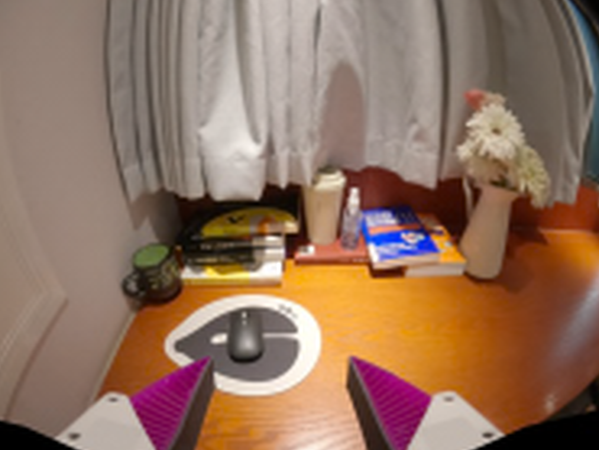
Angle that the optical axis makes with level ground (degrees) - 30°
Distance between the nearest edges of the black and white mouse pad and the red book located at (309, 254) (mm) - 110 mm
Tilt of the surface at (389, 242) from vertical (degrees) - 83°
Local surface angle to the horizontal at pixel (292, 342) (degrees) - 1°
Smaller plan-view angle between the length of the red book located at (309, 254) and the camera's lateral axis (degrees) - 1°
